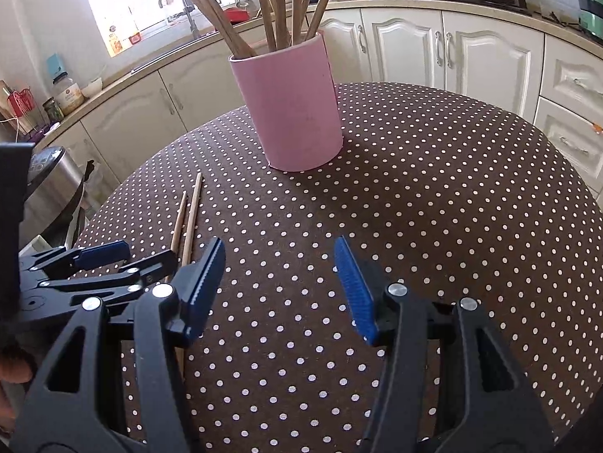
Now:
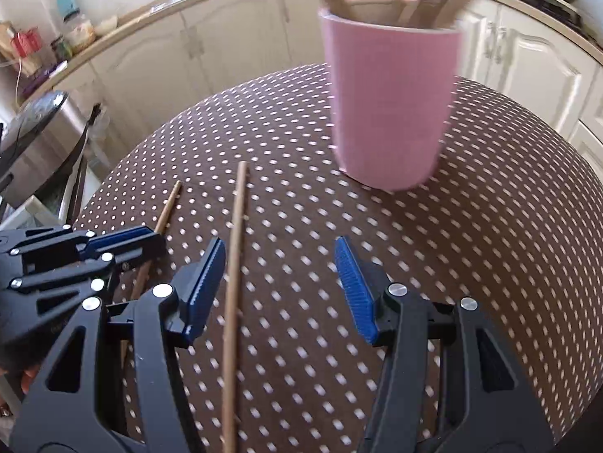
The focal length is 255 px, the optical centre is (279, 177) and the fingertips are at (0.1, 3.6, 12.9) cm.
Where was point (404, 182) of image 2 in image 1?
[316, 165]
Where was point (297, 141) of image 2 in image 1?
[243, 158]
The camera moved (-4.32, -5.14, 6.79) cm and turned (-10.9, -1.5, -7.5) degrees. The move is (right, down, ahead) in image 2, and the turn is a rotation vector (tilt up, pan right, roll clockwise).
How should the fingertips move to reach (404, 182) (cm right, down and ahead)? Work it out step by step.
In image 1: (316, 165)
Lens distortion: too large to triangulate
Depth by eye: about 14.7 cm
Right of the camera: about 7.9 cm
Down from the camera: about 0.3 cm
Offset = (right, down, depth) - fingertips = (7.9, 0.3, 14.7) - (0.1, 3.6, 12.9) = (7.8, -3.3, 1.8) cm
Would the fingertips close on that exact spot? no
